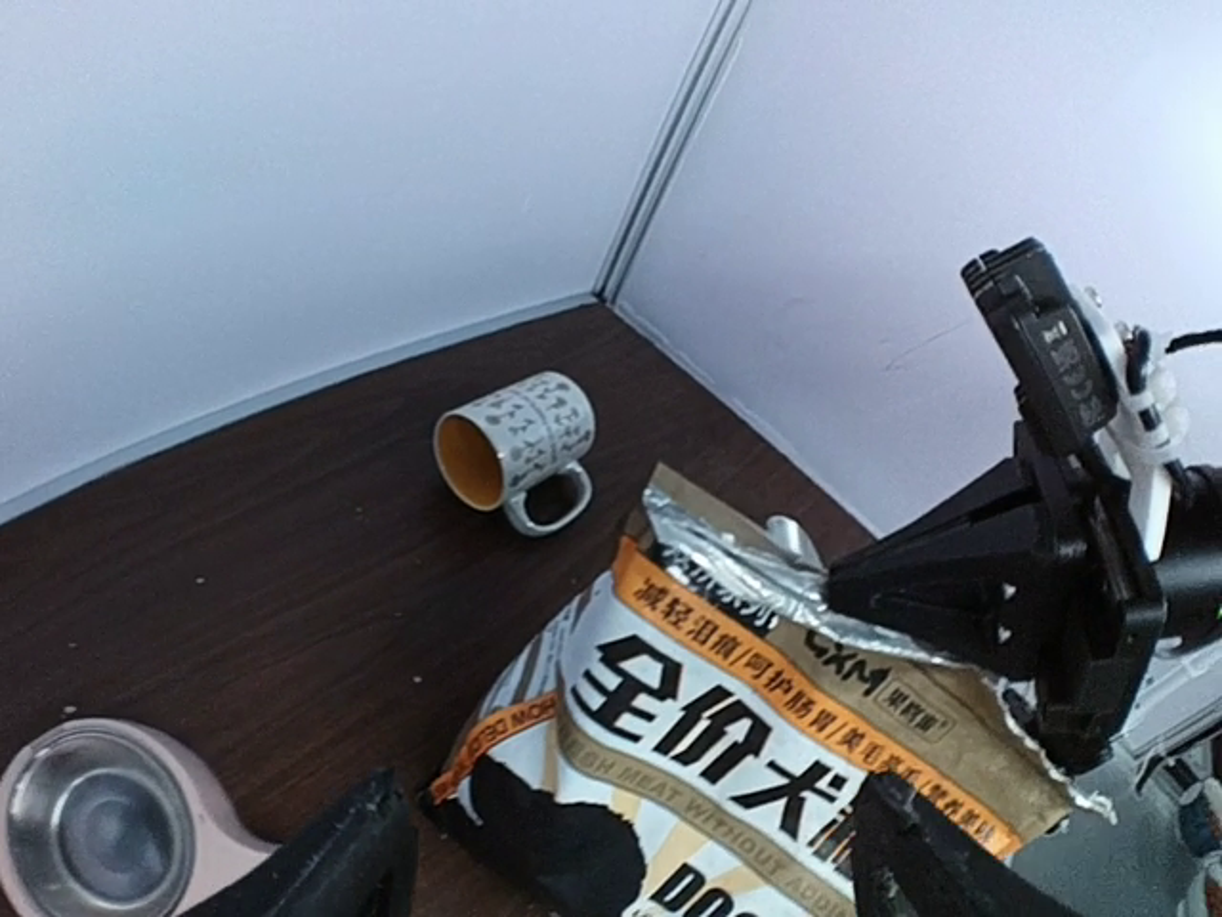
In reality, the mug located at 524,434 is 0.133m wide.
The Euclidean distance from the dog-food bag located at 669,759 to the mug located at 524,434 measures 0.310m.
Looking through the camera, the dog-food bag is about 0.253m away.
